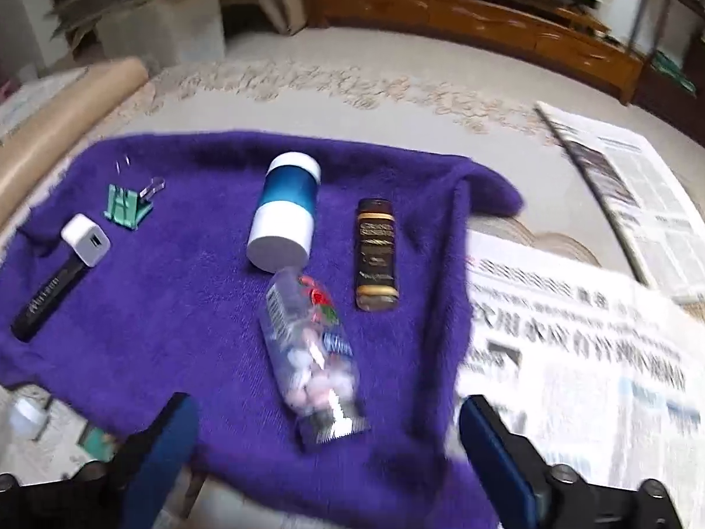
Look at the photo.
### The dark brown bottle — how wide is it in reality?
0.9 inches

